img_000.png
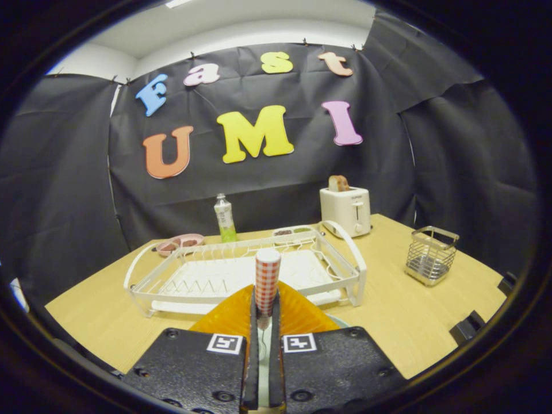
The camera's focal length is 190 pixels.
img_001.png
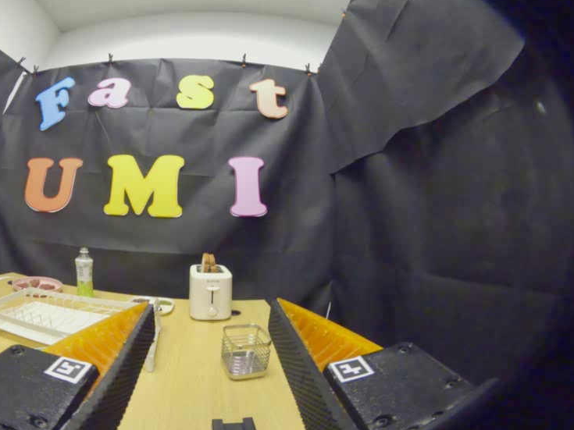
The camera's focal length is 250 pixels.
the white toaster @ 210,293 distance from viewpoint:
658 mm
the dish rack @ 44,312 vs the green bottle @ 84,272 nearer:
the dish rack
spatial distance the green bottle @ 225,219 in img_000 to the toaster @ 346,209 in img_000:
404 mm
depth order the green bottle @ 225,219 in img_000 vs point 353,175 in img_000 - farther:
point 353,175 in img_000
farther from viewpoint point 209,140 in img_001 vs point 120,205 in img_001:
point 209,140 in img_001
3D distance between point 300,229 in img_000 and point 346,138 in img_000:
605 mm
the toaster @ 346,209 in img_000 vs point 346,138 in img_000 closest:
the toaster @ 346,209 in img_000
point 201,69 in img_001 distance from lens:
1130 mm
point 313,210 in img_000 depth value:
907 mm
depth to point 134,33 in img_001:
1021 mm
